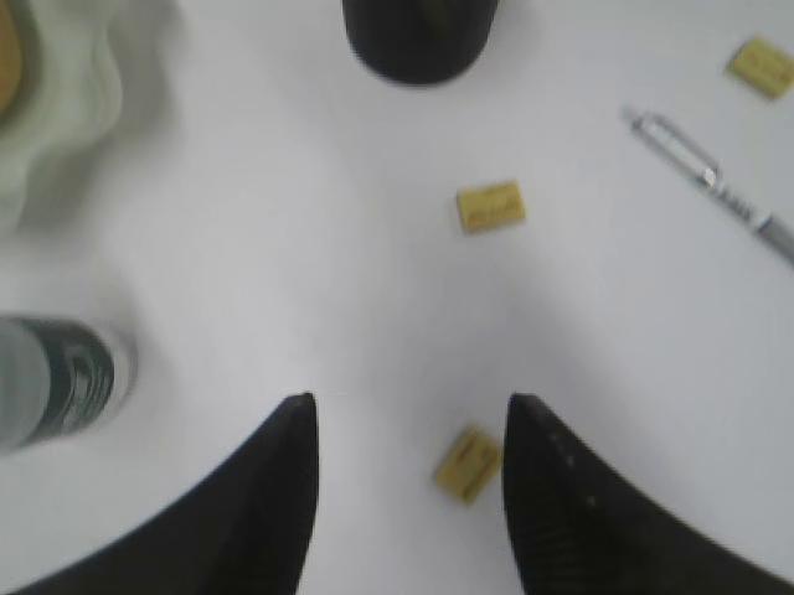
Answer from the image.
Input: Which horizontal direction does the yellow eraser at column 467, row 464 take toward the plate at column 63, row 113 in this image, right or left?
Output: left
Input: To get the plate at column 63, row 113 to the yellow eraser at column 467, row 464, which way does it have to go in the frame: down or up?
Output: down
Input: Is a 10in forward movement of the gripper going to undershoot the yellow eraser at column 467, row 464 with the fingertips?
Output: no
